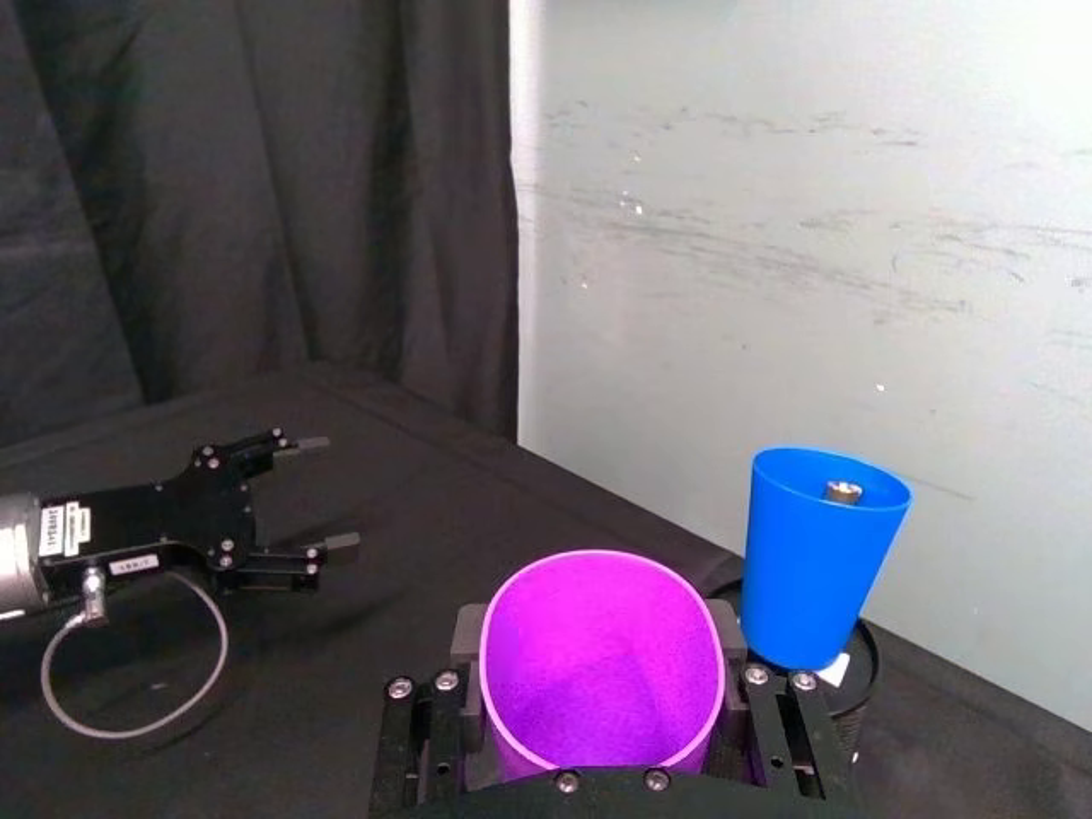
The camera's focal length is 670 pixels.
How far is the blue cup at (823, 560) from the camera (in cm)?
25.9
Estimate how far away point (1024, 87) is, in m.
0.526
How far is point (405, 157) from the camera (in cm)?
83.5
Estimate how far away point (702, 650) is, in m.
0.151
